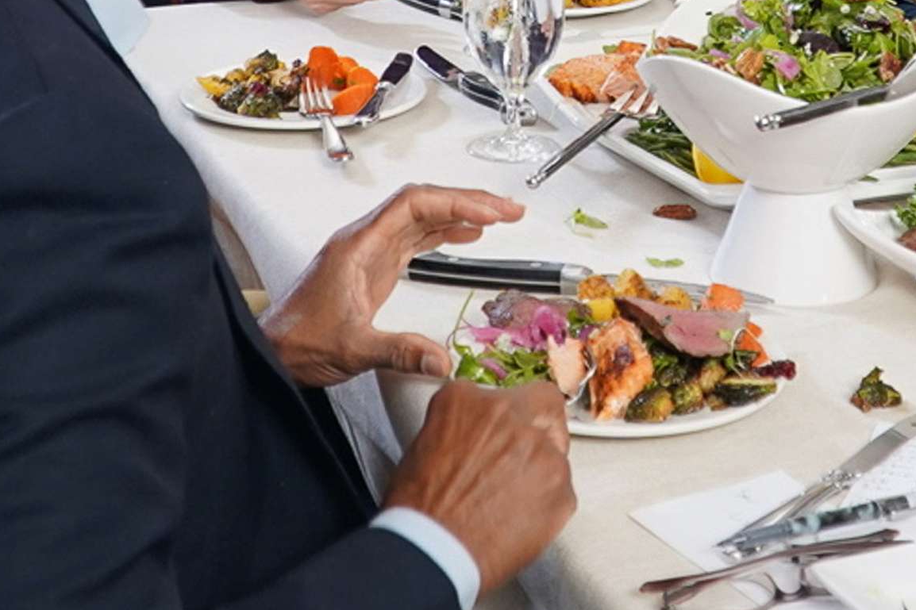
- the steak knife at [521, 277] camera distance: 1.91 m
- d(the white serving bowl at [784, 159], the steak knife at [521, 277]): 0.17 m
- the steak knife at [521, 277] maximum length: 0.22 m
- range to the white serving bowl at [784, 159]: 1.88 m
